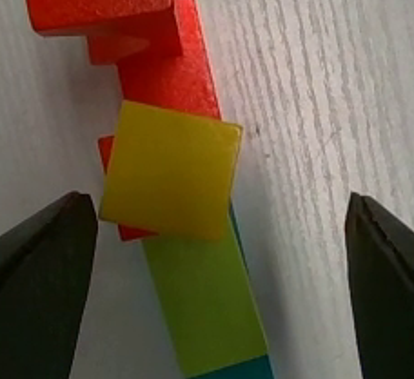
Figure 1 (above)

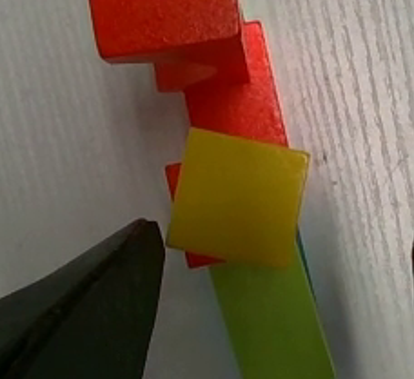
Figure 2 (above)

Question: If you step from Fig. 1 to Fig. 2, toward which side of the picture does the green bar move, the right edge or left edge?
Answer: right edge

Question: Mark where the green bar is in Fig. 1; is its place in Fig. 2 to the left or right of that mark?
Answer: right

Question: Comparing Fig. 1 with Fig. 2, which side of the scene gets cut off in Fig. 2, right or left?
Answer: right

